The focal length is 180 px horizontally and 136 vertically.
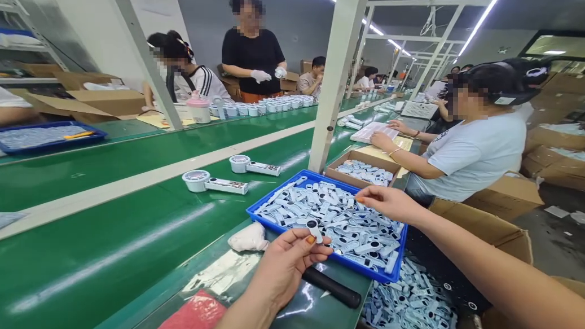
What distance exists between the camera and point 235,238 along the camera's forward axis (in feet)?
1.100

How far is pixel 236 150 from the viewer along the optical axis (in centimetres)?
74.4

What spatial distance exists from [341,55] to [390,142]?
1.844 feet

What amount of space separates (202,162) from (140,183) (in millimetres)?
174

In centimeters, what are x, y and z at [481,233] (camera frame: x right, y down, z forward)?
(94.7, 45.9, 74.9)

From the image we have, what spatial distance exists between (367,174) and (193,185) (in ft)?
1.688

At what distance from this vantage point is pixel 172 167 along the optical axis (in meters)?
0.615

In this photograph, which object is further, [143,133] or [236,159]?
[143,133]

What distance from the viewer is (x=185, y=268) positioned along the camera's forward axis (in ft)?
1.055

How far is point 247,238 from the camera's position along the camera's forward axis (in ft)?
1.095

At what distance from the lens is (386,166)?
582mm

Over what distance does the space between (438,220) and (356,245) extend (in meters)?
0.157

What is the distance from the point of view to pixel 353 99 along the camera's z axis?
2420 millimetres

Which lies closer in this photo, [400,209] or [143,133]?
[400,209]

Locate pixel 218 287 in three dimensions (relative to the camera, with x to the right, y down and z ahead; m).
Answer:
(-0.113, 0.253, 0.284)

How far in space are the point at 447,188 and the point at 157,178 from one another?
1106 mm

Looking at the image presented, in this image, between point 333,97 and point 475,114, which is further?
point 475,114

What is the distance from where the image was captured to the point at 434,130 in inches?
78.82

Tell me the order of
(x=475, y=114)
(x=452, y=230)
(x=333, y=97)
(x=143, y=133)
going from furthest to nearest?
(x=143, y=133) > (x=475, y=114) > (x=333, y=97) > (x=452, y=230)

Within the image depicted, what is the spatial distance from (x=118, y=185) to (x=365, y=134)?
0.958 metres

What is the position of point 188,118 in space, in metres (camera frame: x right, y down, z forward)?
(-0.518, -0.310, 1.014)

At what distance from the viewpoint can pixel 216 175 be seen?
2.039 ft

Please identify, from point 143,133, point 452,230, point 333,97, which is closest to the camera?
point 452,230
